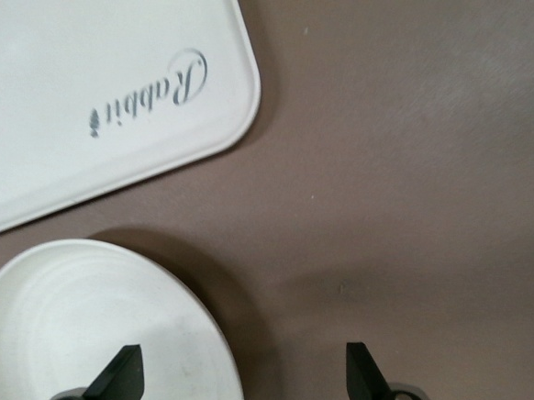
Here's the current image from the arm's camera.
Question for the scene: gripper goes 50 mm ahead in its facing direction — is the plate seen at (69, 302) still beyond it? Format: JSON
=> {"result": true}
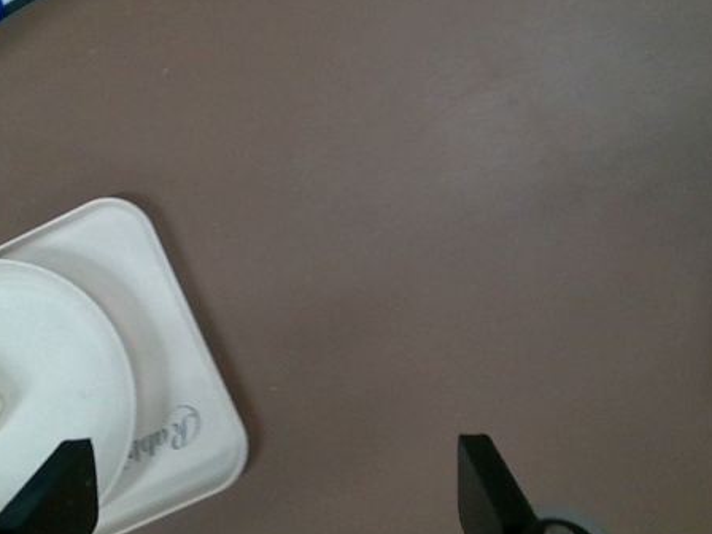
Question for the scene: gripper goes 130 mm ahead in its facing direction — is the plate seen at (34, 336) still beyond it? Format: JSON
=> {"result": true}
